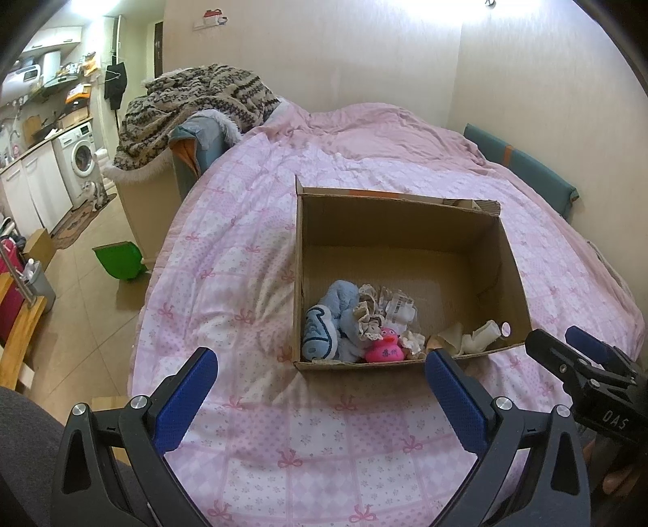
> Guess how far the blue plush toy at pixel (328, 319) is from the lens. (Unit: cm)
About 26.4 cm.
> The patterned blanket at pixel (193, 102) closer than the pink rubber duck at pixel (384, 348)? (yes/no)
No.
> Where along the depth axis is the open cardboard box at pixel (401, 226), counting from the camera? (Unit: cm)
Depth: 31.9 cm.
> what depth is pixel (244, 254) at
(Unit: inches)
Pixel (244, 254) sits about 15.4 in away.
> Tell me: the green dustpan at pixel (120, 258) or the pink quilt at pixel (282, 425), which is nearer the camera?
The pink quilt is the nearer one.
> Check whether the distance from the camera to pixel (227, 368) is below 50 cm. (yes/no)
Yes.
